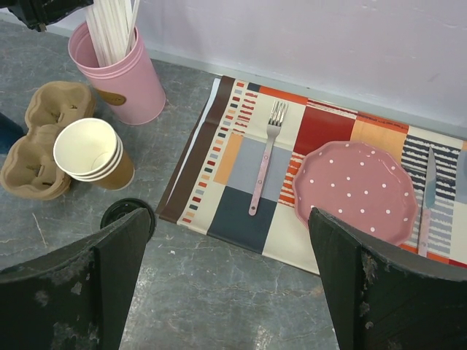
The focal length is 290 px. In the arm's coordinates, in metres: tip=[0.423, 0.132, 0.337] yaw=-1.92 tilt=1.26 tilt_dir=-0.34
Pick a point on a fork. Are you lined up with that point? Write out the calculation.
Fork: at (279, 109)
Spot straight below the gripper: (236, 268)
Offset right in the image ≈ 0.086 m
Offset up in the image ≈ 0.282 m
Image right, in the arm's axes = (cos(yaw), sin(yaw)) = (cos(-1.92), sin(-1.92)) = (-0.342, -0.940)
Image up, in the arm's axes = (-sin(yaw), cos(yaw)) = (0.940, -0.342)
Move = offset right × image right + offset up × image up = 0.086 × (-0.342, -0.940) + 0.282 × (0.940, -0.342) = (0.236, -0.177) m
Target = tip + move = (0.423, 0.132) + (0.236, -0.177) = (0.659, -0.045) m
Length of the move = √(0.236² + (-0.177)²) = 0.295 m
Lined up (within 0.02 m)? 0.295 ≥ 0.02, so no
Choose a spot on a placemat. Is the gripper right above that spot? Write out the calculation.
Placemat: at (206, 198)
Spot straight below the gripper: (236, 268)
Offset right in the image ≈ -0.049 m
Offset up in the image ≈ 0.113 m
Image right, in the arm's axes = (cos(yaw), sin(yaw)) = (cos(-1.92), sin(-1.92)) = (-0.342, -0.940)
Image up, in the arm's axes = (-sin(yaw), cos(yaw)) = (0.940, -0.342)
Move = offset right × image right + offset up × image up = -0.049 × (-0.342, -0.940) + 0.113 × (0.940, -0.342) = (0.123, 0.007) m
Target = tip + move = (0.423, 0.132) + (0.123, 0.007) = (0.546, 0.139) m
Length of the move = √(0.123² + 0.007²) = 0.123 m
Lined up (within 0.02 m)? 0.123 ≥ 0.02, so no
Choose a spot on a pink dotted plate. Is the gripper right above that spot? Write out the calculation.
Pink dotted plate: at (351, 179)
Spot straight below the gripper: (236, 268)
Offset right in the image ≈ 0.195 m
Offset up in the image ≈ 0.140 m
Image right, in the arm's axes = (cos(yaw), sin(yaw)) = (cos(-1.92), sin(-1.92)) = (-0.342, -0.940)
Image up, in the arm's axes = (-sin(yaw), cos(yaw)) = (0.940, -0.342)
Move = offset right × image right + offset up × image up = 0.195 × (-0.342, -0.940) + 0.140 × (0.940, -0.342) = (0.065, -0.231) m
Target = tip + move = (0.423, 0.132) + (0.065, -0.231) = (0.488, -0.099) m
Length of the move = √(0.065² + (-0.231)²) = 0.240 m
Lined up (within 0.02 m)? 0.240 ≥ 0.02, so no
